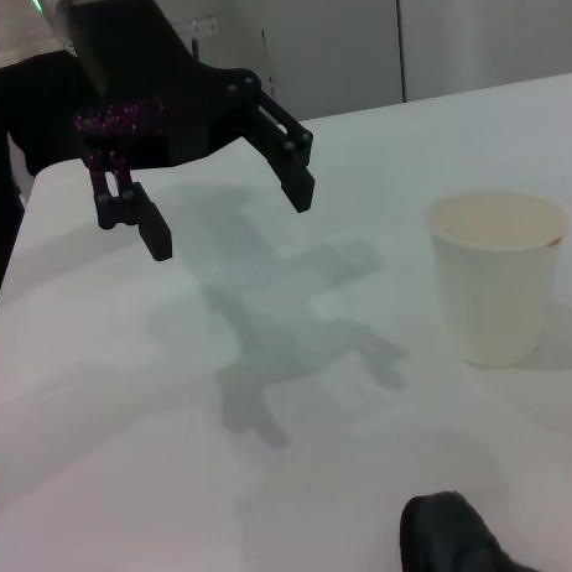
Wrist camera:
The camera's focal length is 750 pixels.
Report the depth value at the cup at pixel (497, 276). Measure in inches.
15in

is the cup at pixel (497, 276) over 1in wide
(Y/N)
Y

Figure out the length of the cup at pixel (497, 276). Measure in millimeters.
101mm

